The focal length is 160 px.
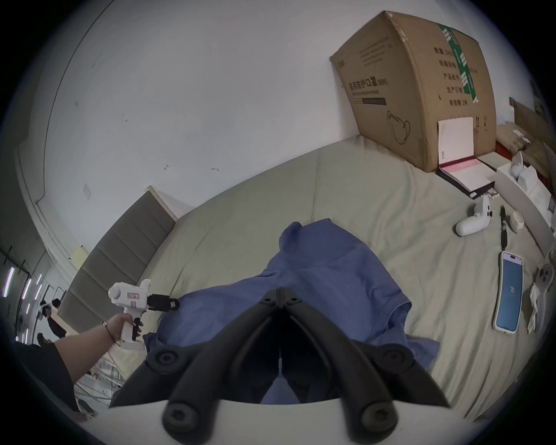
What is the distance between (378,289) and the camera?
0.21 meters

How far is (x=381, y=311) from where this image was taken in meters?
0.18

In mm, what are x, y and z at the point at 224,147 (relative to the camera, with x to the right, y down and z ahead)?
(-326, -461, 913)

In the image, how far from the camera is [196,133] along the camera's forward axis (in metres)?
0.85

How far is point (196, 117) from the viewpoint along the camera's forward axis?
30.83 inches

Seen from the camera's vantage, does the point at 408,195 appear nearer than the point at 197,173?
Yes

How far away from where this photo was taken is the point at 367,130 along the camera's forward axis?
692 millimetres

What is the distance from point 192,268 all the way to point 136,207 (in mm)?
831

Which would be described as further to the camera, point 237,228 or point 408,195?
point 237,228

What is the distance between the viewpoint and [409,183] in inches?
14.03

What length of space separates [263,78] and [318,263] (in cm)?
93.9

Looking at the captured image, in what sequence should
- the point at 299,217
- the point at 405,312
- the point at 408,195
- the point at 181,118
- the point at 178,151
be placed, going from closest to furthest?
the point at 405,312, the point at 408,195, the point at 299,217, the point at 181,118, the point at 178,151

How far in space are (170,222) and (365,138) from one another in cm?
148.2

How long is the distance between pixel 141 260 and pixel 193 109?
1.00 m

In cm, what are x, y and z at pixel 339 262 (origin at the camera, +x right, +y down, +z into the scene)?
(11.3, 7.3, 28.1)

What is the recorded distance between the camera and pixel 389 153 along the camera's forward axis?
20.59 inches

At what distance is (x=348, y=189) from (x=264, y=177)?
0.54 meters

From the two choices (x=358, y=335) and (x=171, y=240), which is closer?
(x=358, y=335)

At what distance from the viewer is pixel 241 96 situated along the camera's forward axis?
72.4 cm

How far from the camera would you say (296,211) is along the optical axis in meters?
0.50

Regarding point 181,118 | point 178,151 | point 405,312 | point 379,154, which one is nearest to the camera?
point 405,312

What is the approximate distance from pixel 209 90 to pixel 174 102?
253mm

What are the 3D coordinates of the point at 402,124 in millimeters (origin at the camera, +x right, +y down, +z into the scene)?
(416, -327, 375)
